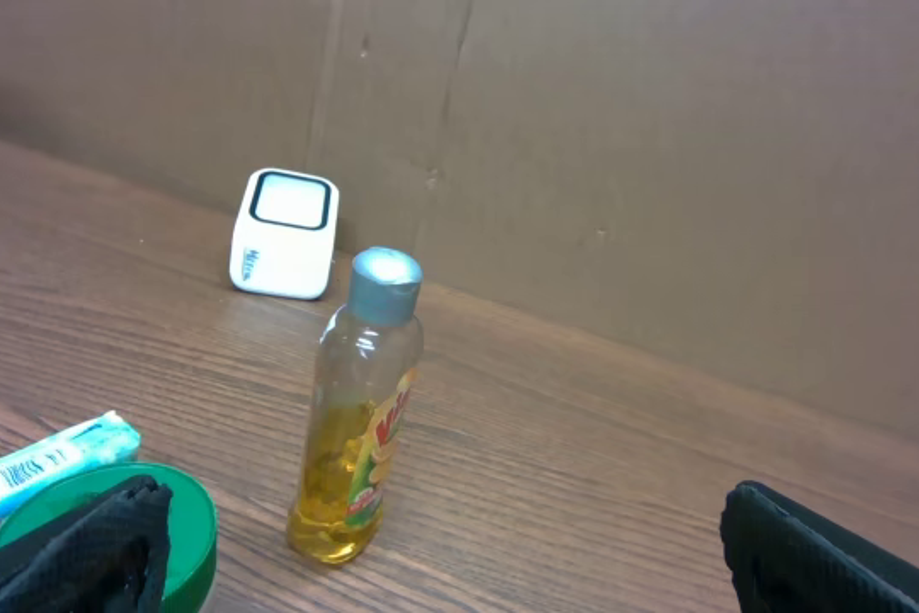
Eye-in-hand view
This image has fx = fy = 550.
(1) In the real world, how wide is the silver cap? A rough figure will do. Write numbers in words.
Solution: Three centimetres.
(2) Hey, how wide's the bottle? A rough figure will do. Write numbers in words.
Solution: Four centimetres.
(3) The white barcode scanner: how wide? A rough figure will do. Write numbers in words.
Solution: Nine centimetres.
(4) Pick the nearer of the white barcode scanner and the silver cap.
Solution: The silver cap.
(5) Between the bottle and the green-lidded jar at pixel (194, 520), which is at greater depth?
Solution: The bottle.
